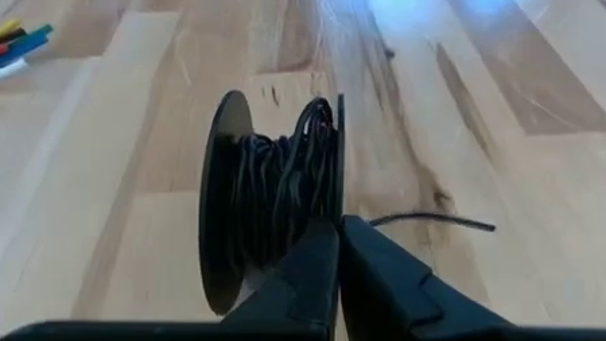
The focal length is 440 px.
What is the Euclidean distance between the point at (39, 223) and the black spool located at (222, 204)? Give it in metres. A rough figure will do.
I'd say 0.10 m.

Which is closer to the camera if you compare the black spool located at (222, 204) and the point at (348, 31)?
The black spool located at (222, 204) is nearer.

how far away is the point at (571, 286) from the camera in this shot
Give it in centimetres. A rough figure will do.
It's 15 cm away.

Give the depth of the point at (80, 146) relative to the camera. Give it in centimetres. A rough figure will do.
Roughly 20 cm from the viewpoint.

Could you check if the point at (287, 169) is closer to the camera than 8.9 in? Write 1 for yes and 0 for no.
1

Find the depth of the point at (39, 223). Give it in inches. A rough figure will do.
I'd estimate 7 in.

